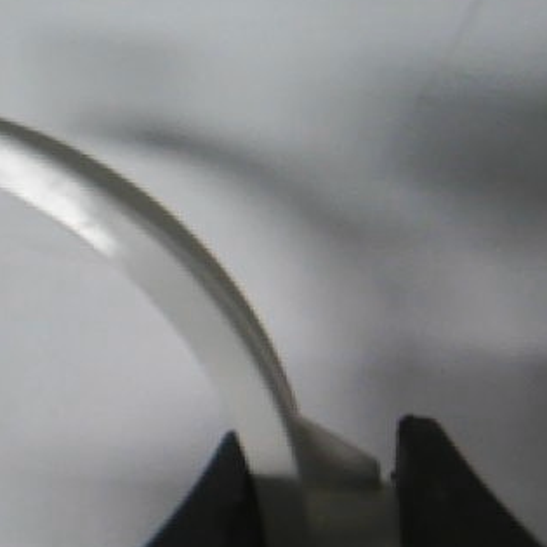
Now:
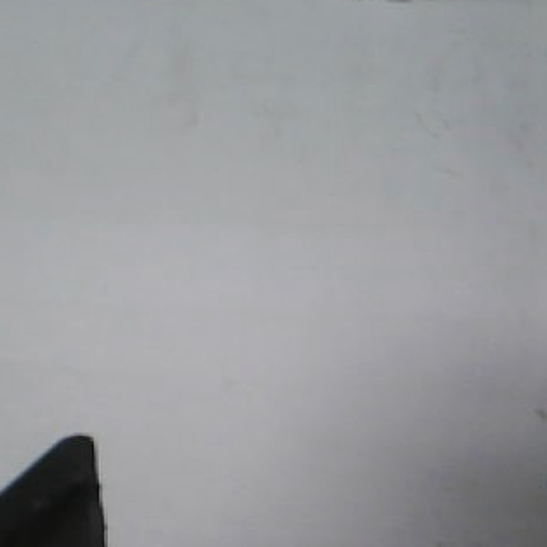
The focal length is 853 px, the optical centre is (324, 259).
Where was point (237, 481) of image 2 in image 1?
out of view
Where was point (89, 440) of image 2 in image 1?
on the gripper
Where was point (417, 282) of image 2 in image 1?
out of view
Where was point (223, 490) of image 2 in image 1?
out of view
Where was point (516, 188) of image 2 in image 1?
out of view
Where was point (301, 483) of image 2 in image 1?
out of view
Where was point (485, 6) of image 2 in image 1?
out of view
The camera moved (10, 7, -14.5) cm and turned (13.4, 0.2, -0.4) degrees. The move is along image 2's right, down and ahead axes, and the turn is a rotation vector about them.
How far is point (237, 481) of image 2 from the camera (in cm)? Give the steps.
Same point in image 1: out of view, so can't triangulate
Depth ≈ 29.2 cm
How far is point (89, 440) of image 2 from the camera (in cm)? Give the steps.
Same point in image 1: it moves with the camera, so can't triangulate
Depth ≈ 11.4 cm
